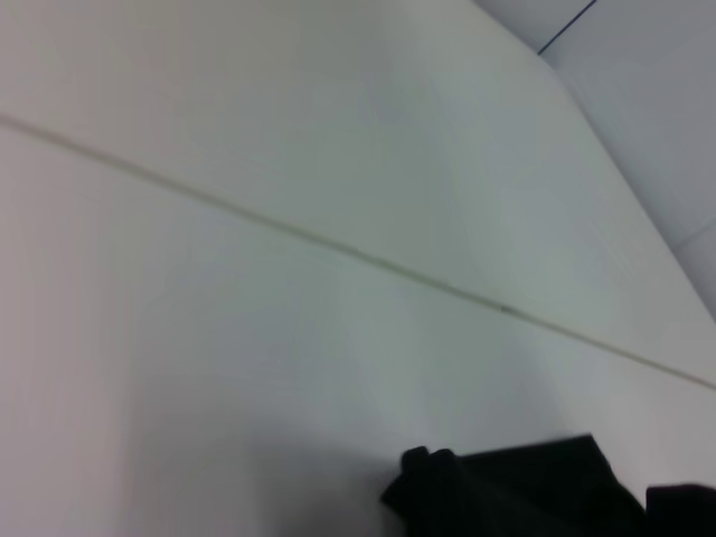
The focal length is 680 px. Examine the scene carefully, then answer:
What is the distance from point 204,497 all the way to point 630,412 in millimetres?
359

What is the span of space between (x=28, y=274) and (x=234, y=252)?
9.0 cm

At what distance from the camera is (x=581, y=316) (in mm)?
523

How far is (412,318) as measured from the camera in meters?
0.355

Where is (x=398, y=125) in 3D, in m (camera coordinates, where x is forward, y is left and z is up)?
(0.495, -0.035, 0.107)

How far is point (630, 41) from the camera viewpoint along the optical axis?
38.37 inches

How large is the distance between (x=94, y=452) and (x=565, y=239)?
1.617 ft

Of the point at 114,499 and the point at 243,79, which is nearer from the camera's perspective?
the point at 114,499

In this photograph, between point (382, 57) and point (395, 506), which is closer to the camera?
point (395, 506)

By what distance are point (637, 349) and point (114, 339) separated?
0.464 meters

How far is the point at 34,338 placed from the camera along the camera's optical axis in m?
0.205

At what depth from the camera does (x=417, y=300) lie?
1.215 ft

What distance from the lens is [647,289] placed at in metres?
0.689

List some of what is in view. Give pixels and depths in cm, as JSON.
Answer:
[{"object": "shirt", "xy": [526, 487], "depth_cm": 31.5}]

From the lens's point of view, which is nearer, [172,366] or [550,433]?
[172,366]

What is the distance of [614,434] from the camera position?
43.9 cm

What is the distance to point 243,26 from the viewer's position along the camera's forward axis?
0.415 metres

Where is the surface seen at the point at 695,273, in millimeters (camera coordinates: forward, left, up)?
(861, -431, -1)
